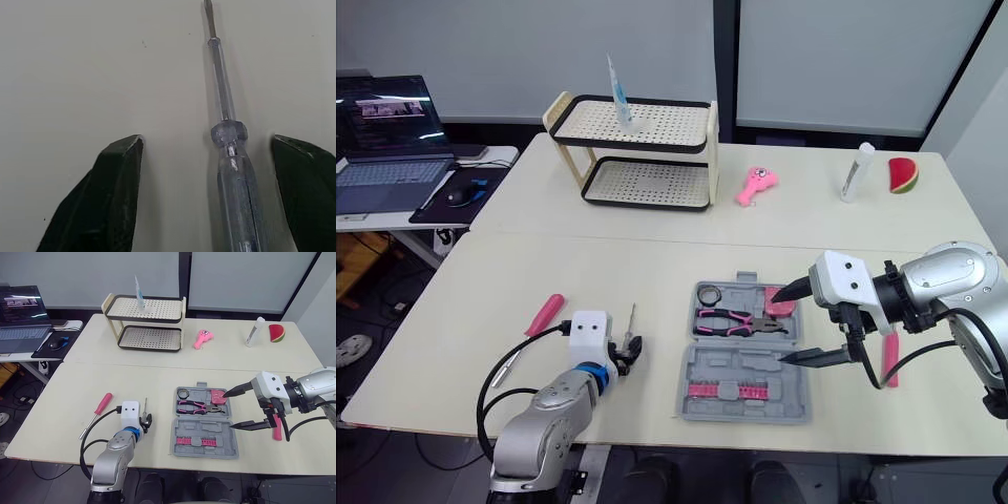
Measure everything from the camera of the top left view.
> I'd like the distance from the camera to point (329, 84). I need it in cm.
11
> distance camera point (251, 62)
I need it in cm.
12
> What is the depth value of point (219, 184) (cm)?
9
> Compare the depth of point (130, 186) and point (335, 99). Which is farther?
point (335, 99)
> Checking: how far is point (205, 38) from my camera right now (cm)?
12
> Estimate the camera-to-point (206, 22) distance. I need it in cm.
13
